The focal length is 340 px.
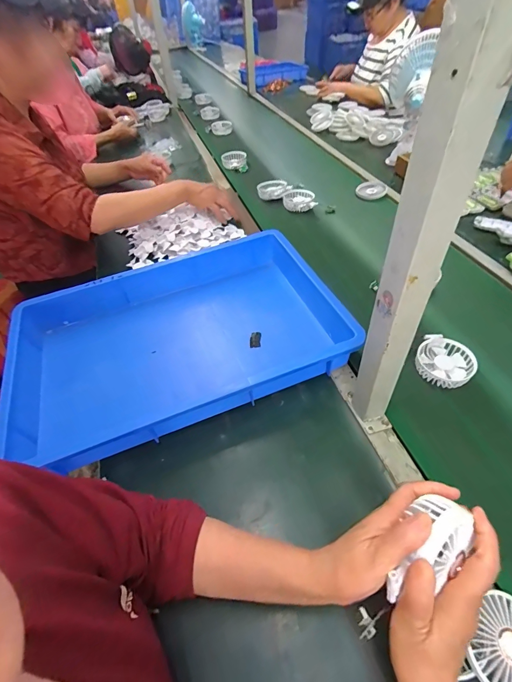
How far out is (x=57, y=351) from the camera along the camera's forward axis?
2.188 ft

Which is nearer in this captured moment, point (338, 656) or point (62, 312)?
point (338, 656)

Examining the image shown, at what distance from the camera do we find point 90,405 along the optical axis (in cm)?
64.7

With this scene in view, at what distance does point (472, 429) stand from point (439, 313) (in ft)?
0.835

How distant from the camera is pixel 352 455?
49.9 centimetres

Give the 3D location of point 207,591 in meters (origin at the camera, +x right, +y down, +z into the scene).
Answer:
(-0.051, 0.264, 0.358)

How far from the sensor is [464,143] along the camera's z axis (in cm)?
24.7

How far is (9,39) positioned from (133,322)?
0.619 m

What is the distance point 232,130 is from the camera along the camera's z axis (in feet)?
4.592

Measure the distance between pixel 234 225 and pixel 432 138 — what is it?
2.267 feet

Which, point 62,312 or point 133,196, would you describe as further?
point 133,196

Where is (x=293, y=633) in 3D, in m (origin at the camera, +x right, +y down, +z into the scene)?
(0.044, 0.340, 0.393)

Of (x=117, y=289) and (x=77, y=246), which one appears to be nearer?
(x=117, y=289)

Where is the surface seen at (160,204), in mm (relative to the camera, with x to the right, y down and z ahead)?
(-232, -332, 827)

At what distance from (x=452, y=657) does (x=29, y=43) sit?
116.4 cm

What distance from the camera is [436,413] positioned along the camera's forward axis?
651 mm

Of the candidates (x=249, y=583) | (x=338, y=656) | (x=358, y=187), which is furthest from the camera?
(x=358, y=187)

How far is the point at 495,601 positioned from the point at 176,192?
2.995ft

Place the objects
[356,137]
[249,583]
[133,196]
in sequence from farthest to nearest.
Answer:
[356,137] > [133,196] > [249,583]

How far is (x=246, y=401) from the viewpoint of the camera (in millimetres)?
555

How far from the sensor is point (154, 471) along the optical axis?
0.504m

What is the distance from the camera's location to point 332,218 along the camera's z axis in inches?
36.87

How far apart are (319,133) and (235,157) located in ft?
1.372
